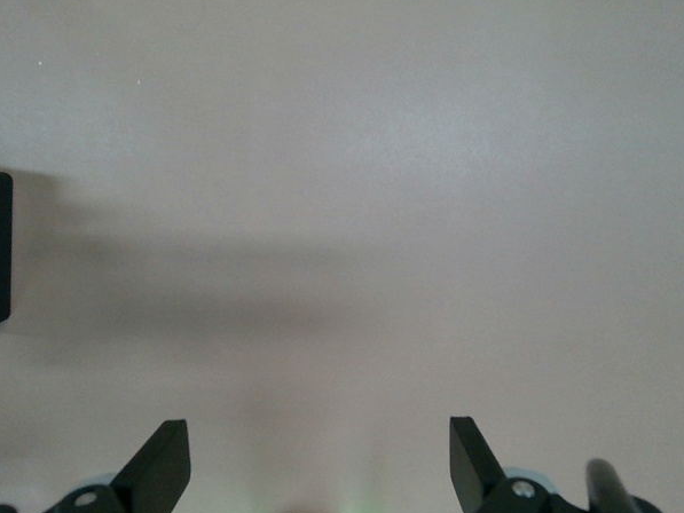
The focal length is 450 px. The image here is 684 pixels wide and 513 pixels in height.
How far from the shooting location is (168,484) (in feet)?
0.435

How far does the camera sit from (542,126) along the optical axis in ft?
1.973

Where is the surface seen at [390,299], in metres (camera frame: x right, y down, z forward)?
(0.071, 0.064, 0.653)

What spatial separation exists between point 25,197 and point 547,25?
30.46 inches

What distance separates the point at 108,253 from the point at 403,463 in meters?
0.559

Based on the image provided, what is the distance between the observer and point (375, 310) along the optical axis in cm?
65.7

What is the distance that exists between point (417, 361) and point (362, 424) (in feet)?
0.440

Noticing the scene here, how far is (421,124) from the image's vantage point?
0.610 m

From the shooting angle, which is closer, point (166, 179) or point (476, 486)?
point (476, 486)

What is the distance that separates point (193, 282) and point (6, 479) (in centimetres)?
48.2

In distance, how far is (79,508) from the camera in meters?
0.099

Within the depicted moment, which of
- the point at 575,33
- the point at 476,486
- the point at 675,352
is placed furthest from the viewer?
the point at 675,352

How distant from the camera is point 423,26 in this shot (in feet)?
1.938

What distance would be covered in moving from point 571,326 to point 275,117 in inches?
20.61

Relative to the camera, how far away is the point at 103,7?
611 millimetres

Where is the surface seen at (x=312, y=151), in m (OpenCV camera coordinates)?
(-0.042, -0.147, 0.625)

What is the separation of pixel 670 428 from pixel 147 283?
0.827m

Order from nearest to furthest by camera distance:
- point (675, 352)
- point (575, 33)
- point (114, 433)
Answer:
point (575, 33) → point (675, 352) → point (114, 433)

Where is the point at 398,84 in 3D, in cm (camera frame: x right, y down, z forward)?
(7.6, -23.4, 60.4)

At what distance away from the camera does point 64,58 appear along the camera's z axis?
62.4 cm

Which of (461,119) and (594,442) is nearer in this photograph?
(461,119)

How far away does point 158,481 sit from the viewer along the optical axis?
4.92 inches

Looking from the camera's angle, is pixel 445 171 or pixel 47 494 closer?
pixel 445 171
